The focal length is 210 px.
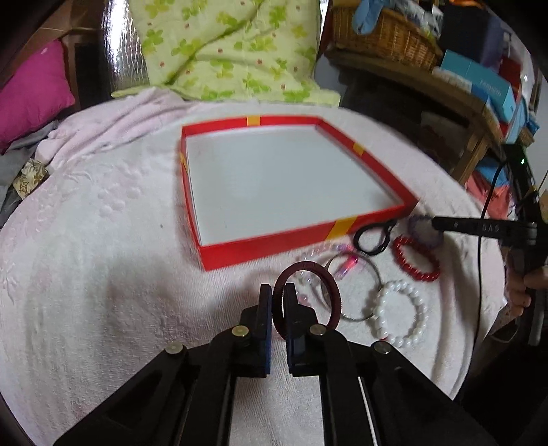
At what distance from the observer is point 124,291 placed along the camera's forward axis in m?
0.142

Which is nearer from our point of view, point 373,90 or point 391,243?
point 391,243

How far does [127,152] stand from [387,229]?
434mm

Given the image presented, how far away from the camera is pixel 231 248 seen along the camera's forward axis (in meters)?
0.154

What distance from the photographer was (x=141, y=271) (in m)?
0.158

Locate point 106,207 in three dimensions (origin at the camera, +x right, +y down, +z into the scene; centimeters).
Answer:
(-20.9, -3.5, 19.9)

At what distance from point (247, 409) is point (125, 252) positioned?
0.564ft

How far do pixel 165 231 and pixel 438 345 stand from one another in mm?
297

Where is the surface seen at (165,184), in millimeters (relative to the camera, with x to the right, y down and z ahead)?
(-139, -66, 240)

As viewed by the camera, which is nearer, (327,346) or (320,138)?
(327,346)

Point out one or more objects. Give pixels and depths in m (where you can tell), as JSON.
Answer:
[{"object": "dark maroon bangle", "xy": [334, 292]}, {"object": "green floral quilt", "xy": [223, 51]}, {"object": "white bead bracelet", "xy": [400, 315]}, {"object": "magenta pillow", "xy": [30, 96]}, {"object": "shallow red box", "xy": [260, 245], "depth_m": 0.165}, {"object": "silver bangle", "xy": [373, 274]}]

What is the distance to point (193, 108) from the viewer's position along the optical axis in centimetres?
46.7

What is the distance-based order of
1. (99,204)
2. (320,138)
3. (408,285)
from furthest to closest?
(320,138)
(99,204)
(408,285)

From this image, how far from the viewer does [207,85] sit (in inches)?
22.43

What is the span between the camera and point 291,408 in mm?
108

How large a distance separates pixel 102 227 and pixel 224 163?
178 millimetres

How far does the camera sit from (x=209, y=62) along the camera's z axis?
571 millimetres

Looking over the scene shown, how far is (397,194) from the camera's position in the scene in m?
0.256
